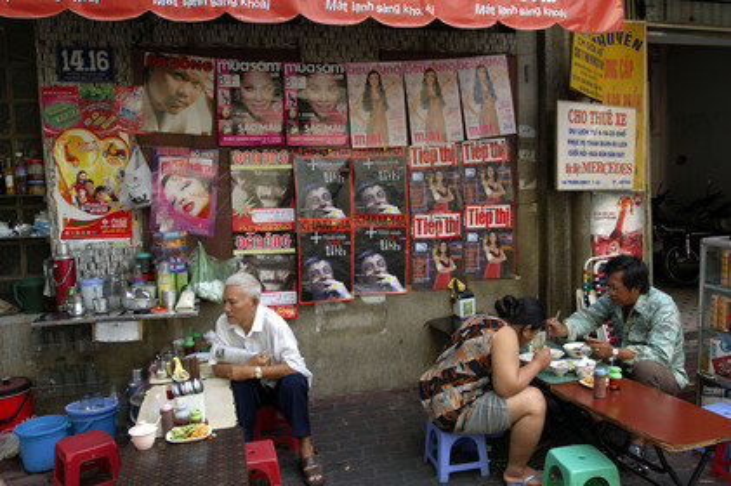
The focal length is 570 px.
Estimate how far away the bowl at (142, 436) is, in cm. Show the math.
Opposite edges: (128, 433), (156, 433)
Real size ≈ 10.3 cm
Size in pixels = 156 - 128 = 28 px
Distance = focal length · real size / size in pixels = 570 · 10.3 / 28 = 209.7 cm
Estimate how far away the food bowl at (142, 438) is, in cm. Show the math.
Opposite edges: (128, 433), (156, 433)
Real size ≈ 10.3 cm
Size in pixels = 156 - 128 = 28 px
Distance = focal length · real size / size in pixels = 570 · 10.3 / 28 = 209.7 cm
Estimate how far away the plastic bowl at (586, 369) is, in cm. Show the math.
Opposite edges: (574, 363), (596, 363)
Real size ≈ 10.8 cm
Size in pixels = 596 - 574 = 22 px
Distance = focal length · real size / size in pixels = 570 · 10.8 / 22 = 279.8 cm
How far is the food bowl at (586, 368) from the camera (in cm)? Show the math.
Opposite edges: (574, 363), (596, 363)
Real size ≈ 10.8 cm
Size in pixels = 596 - 574 = 22 px
Distance = focal length · real size / size in pixels = 570 · 10.8 / 22 = 279.8 cm
